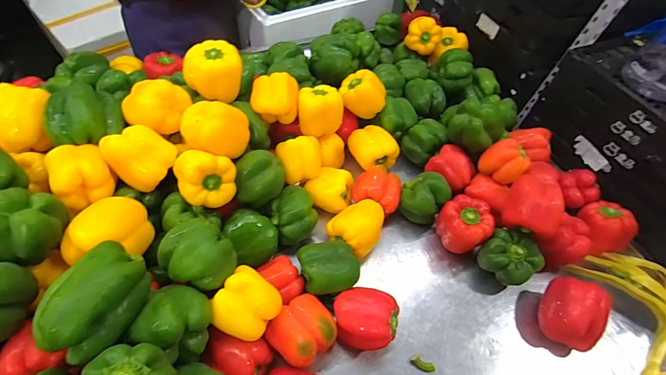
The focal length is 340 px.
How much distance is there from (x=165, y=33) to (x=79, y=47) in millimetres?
878

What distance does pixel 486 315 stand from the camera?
58.0 cm

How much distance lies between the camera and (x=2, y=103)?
0.508 meters

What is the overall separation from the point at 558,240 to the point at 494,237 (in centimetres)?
10.6

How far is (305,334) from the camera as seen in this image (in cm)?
47.0

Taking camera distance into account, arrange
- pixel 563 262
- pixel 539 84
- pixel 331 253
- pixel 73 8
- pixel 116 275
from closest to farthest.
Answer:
1. pixel 116 275
2. pixel 331 253
3. pixel 563 262
4. pixel 539 84
5. pixel 73 8

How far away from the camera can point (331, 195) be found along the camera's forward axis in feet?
2.120

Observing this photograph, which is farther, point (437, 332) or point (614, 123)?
point (614, 123)

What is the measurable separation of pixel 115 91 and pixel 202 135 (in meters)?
0.257

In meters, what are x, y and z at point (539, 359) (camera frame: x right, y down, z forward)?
(0.334, 0.277, 0.547)

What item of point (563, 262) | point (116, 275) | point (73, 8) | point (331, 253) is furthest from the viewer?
point (73, 8)

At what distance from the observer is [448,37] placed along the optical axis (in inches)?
36.60

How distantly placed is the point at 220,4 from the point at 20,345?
986mm

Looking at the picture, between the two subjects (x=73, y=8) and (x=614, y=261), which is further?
(x=73, y=8)

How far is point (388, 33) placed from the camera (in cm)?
101.6

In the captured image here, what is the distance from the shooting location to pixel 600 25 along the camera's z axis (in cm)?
68.8

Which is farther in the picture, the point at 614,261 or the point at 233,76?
the point at 614,261

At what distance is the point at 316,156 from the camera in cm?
64.7

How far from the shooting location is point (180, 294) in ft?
1.383

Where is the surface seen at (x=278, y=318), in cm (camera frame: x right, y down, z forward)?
(-7.7, 18.6, 47.9)

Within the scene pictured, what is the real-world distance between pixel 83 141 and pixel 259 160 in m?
0.262

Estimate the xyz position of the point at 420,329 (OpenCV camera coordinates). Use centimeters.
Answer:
(14.5, 23.5, 56.0)

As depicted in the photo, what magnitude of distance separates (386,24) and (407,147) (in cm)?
46.6
